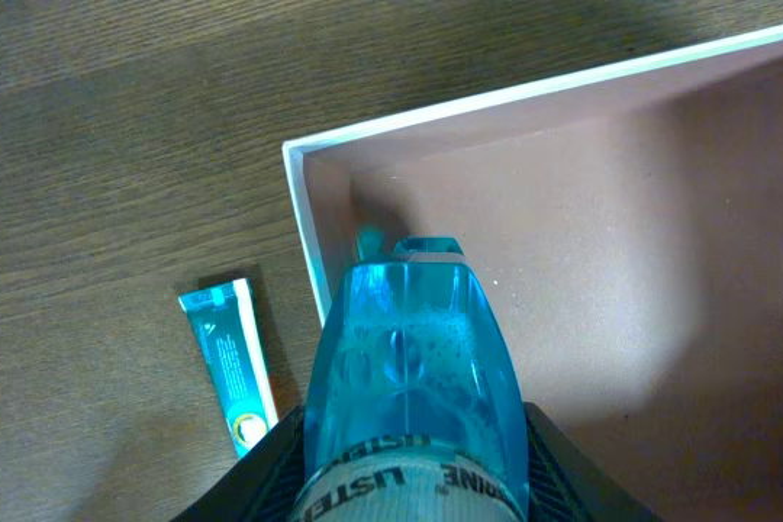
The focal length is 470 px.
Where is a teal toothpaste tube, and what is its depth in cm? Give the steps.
Position in the image: (218, 305)
Opposite edges: (211, 376), (263, 356)
Apparent span = √((263 − 211)² + (376 − 356)²) = 56 px
Real span ≈ 2.7 cm
Depth = focal length × real span ÷ apparent span = 470 × 2.7 ÷ 56 = 22.7 cm
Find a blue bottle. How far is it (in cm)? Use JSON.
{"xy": [413, 377], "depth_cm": 7.3}
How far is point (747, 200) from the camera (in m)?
0.21
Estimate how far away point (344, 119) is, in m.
0.22
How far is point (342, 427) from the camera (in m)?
0.07
